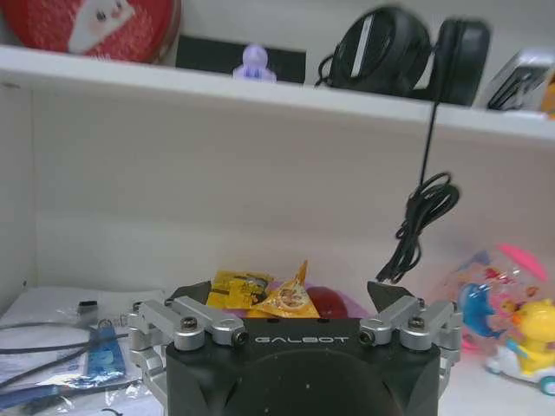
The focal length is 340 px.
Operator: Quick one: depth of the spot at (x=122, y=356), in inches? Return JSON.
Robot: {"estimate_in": 15.2}
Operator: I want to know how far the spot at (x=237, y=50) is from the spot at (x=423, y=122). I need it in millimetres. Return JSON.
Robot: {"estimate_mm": 230}
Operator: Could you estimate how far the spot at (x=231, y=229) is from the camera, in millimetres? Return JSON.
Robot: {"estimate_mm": 543}
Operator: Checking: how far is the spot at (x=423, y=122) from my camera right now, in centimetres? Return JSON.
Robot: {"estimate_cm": 31.0}
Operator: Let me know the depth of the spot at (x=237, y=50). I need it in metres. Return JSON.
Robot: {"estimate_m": 0.400}
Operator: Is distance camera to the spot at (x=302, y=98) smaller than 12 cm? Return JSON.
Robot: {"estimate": false}
